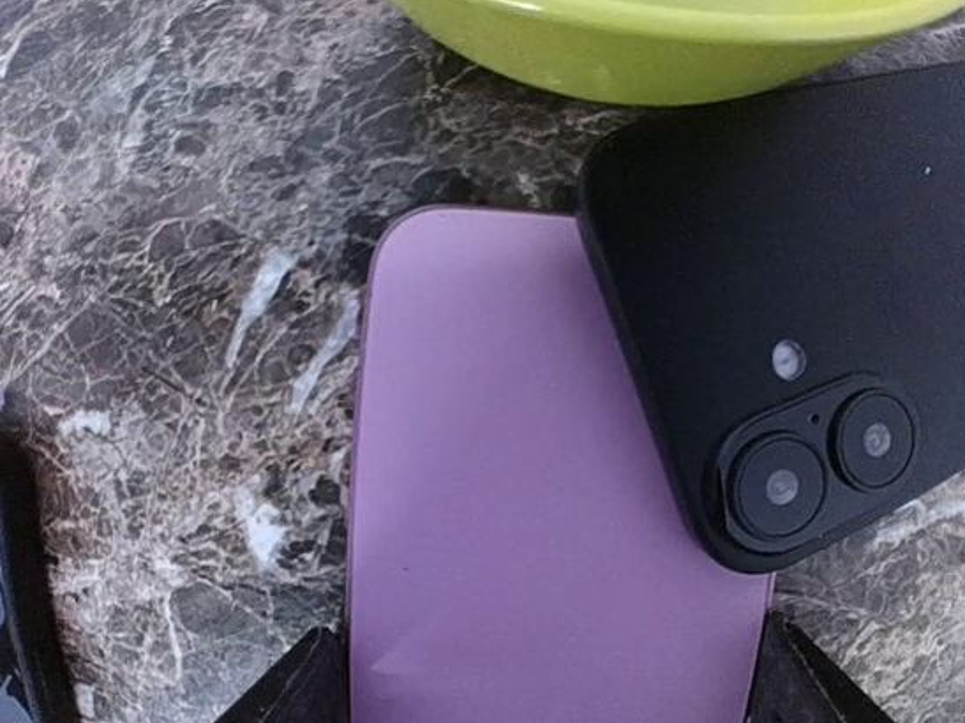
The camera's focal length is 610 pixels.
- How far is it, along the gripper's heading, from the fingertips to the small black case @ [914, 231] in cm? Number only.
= 2.9
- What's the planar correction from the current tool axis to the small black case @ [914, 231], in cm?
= right: 6.3, up: 6.8
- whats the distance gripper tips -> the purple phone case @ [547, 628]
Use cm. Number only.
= 1.1
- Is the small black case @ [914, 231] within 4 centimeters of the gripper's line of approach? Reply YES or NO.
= NO
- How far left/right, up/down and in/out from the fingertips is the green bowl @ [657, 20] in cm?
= right: 1.0, up: 9.4, back: 0.4
